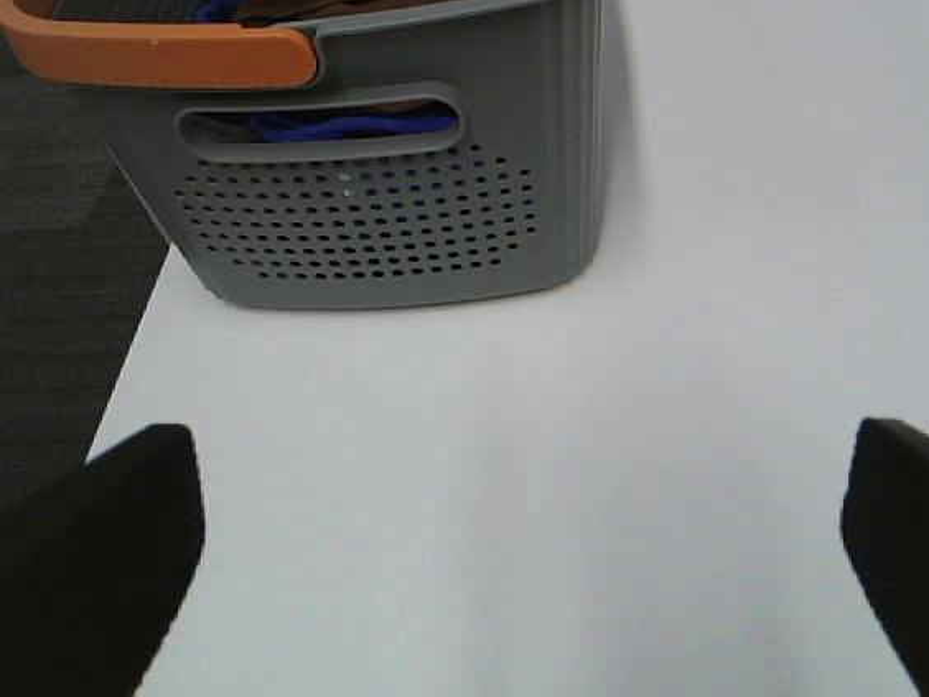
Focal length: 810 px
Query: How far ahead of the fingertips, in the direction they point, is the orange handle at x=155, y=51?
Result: approximately 21.4 centimetres
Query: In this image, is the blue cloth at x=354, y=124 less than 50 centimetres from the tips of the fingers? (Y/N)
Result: Y
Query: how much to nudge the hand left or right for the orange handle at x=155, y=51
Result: 13.4 centimetres to the left
